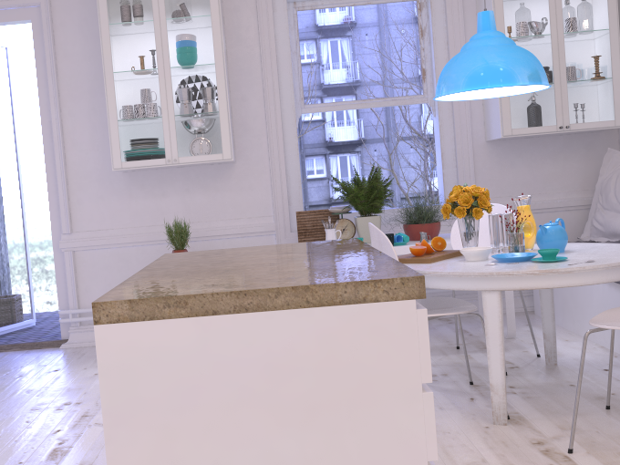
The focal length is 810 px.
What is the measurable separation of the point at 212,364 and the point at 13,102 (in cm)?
574

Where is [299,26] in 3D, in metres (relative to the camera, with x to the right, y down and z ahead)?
(-0.08, -1.51, 5.92)

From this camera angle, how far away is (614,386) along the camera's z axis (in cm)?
382

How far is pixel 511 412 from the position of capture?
351 cm

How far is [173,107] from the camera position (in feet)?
17.6

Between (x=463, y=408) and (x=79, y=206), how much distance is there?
10.9ft

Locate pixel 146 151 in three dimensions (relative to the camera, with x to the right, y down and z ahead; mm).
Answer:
(-1100, -543, 5370)

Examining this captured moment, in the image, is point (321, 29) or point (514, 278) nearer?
point (514, 278)

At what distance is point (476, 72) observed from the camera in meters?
3.89

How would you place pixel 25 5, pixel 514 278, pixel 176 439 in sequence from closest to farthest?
1. pixel 176 439
2. pixel 514 278
3. pixel 25 5

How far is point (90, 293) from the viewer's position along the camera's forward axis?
5.79 m

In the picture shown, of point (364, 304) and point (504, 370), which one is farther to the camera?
point (504, 370)

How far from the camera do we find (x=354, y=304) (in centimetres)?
159

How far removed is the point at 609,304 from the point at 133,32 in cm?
338

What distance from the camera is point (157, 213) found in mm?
5789

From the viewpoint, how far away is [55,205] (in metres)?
5.79

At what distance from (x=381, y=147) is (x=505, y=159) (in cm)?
338

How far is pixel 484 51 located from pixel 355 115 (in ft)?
17.3

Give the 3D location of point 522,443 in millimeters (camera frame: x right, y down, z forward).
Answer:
(796, 792, 3110)

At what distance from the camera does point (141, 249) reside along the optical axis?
5.80 metres

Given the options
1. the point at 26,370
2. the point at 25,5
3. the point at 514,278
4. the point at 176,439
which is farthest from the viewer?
the point at 25,5

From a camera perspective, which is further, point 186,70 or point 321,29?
point 321,29

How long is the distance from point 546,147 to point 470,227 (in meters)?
2.22
